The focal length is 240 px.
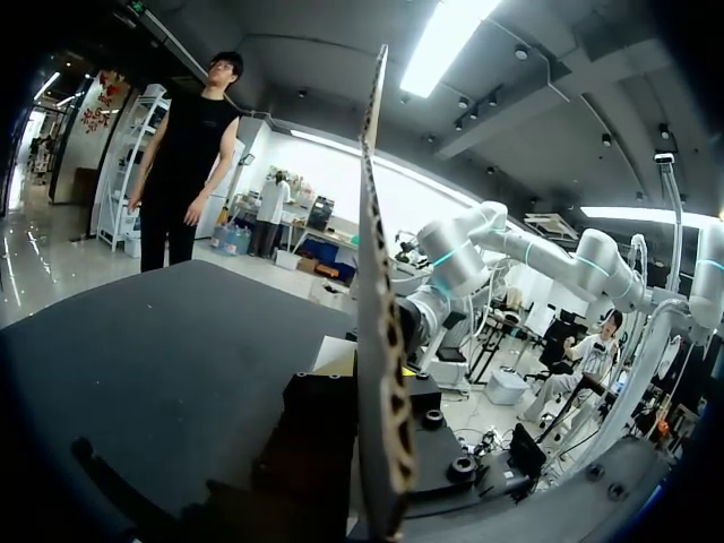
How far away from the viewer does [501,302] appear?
417.9cm

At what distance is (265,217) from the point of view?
3.828 metres

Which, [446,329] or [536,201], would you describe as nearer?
[446,329]

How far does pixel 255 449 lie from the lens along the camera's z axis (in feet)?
0.591

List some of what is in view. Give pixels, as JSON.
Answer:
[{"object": "cardboard", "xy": [380, 338]}]

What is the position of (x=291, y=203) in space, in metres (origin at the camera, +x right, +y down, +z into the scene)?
(-1.495, -1.286, 4.646)

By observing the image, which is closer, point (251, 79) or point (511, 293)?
point (251, 79)

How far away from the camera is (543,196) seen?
4.059m

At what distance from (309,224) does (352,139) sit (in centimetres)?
187.7

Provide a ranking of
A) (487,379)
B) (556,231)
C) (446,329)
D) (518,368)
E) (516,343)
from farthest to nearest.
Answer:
(516,343)
(556,231)
(518,368)
(487,379)
(446,329)

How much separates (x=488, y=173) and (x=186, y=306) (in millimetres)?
5457

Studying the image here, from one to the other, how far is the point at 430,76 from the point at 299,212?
3740 millimetres

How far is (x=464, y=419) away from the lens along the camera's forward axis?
4.737 feet

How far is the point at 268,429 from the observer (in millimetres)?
219

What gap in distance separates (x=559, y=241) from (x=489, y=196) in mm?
2326

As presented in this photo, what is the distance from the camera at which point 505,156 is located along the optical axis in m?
3.481

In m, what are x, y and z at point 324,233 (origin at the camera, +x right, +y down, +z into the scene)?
(-0.738, -0.591, 4.358)

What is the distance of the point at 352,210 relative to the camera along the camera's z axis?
4.819m
